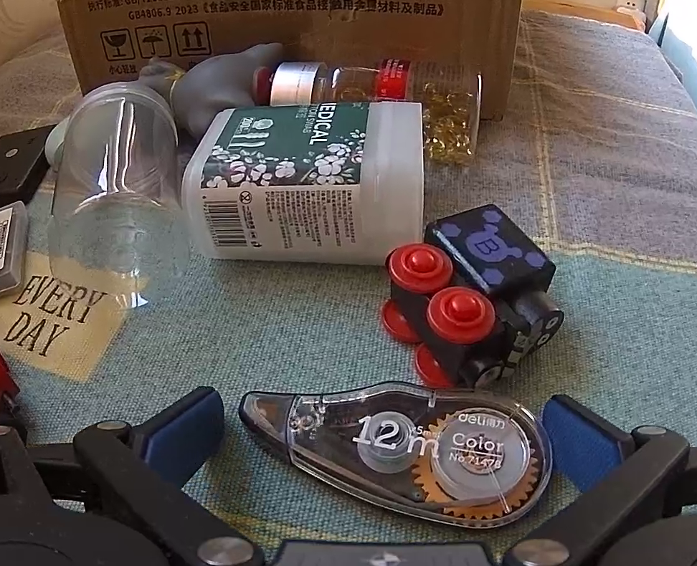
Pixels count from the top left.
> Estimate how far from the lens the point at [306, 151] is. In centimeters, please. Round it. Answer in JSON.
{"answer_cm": 18}
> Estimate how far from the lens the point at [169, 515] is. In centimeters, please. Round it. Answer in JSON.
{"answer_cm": 6}
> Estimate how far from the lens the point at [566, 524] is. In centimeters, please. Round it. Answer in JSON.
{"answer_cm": 6}
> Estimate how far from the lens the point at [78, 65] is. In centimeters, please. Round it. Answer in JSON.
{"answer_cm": 27}
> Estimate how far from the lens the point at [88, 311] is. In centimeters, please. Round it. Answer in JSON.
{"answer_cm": 19}
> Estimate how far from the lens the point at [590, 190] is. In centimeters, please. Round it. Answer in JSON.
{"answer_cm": 23}
